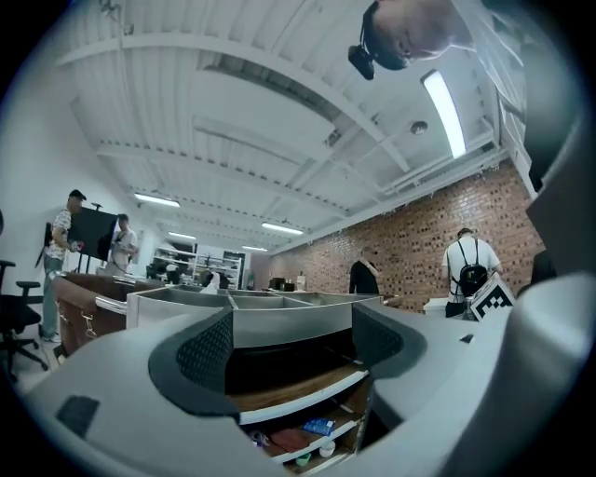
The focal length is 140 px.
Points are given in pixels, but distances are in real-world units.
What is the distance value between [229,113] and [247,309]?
1695 mm

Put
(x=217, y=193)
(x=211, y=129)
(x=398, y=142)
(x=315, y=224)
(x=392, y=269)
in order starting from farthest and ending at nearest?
(x=315, y=224), (x=217, y=193), (x=392, y=269), (x=398, y=142), (x=211, y=129)

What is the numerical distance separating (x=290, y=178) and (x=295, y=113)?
57.53 inches

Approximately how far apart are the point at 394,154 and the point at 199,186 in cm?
376.9

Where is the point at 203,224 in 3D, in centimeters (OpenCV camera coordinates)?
(-305.9, -39.8, 416.1)

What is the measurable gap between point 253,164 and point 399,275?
327.0 cm

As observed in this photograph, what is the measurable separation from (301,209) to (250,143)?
7.743ft

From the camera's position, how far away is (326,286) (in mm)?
3806

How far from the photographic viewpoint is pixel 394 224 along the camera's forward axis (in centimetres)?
248.9

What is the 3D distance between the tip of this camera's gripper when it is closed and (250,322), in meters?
0.210

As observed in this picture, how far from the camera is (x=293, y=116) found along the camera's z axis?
1151 millimetres

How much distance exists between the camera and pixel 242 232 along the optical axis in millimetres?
4781

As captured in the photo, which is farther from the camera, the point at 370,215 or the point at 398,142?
the point at 370,215

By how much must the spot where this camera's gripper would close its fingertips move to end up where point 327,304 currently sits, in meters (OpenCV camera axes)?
(0.172, 0.341, 0.646)

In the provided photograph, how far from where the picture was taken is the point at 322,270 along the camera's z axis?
4.098m

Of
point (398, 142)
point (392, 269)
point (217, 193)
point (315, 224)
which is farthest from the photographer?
point (315, 224)

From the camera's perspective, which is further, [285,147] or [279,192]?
[279,192]

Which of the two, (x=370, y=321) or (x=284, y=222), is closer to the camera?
(x=370, y=321)

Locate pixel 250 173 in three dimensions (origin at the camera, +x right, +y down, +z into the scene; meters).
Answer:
(-0.840, -1.164, 2.433)

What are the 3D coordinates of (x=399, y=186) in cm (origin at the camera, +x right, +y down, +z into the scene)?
(187.5, -89.9, 215.3)

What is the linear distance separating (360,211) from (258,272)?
4166mm

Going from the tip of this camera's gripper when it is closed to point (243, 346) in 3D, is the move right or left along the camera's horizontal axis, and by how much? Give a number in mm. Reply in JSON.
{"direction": "left", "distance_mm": 113}

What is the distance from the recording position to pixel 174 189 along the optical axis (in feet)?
9.011

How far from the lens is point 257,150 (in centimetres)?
191.7

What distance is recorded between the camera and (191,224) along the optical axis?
13.063ft

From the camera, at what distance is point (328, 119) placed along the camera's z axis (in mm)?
1200

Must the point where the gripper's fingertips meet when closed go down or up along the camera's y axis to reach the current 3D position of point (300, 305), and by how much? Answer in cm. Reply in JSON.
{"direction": "down", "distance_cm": 16.9}
